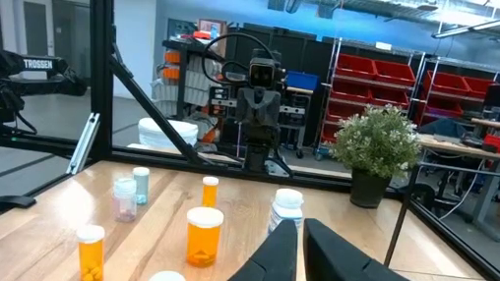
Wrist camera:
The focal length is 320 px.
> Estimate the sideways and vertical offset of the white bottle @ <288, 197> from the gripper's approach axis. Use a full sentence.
Aligning the claw with the white bottle @ <288, 197> in gripper coordinates takes 2.0 centimetres right and 13.8 centimetres down.
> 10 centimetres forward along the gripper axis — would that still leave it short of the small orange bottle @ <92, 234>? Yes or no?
yes
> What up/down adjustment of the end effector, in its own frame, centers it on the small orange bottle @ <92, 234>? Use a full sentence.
In the gripper's frame, the small orange bottle @ <92, 234> sits relative to its pointing line, up or down, at 11.6 centimetres down.
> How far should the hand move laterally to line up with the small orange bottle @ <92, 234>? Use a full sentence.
Relative to the jaws, the side-to-side position of the small orange bottle @ <92, 234> is 19.3 centimetres left.
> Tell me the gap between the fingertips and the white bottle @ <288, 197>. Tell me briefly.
Distance from the fingertips to the white bottle @ <288, 197>: 35.9 centimetres.
